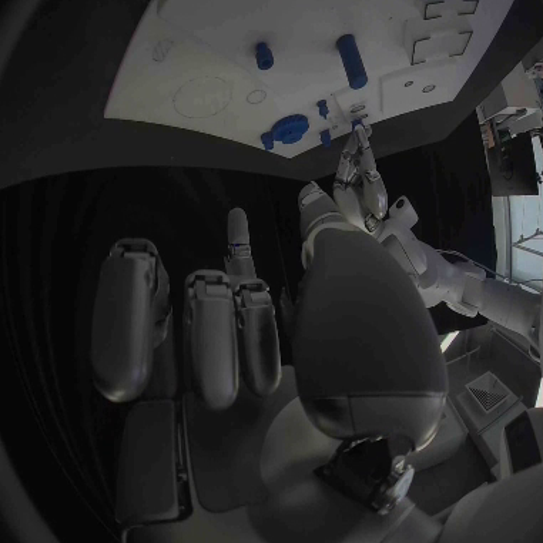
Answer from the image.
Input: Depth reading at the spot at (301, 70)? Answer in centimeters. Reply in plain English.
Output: The spot at (301, 70) lies at roughly 13.9 centimetres from the camera.
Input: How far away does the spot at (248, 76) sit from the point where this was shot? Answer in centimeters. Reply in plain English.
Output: The distance from the camera to the spot at (248, 76) comes out to 15.0 centimetres.
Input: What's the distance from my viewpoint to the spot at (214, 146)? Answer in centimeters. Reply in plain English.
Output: Measured from the camera, the spot at (214, 146) is 27.7 centimetres away.
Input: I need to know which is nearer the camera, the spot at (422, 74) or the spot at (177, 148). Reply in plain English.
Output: Comparing the spot at (422, 74) with the spot at (177, 148), the nearer to the camera is the spot at (422, 74).
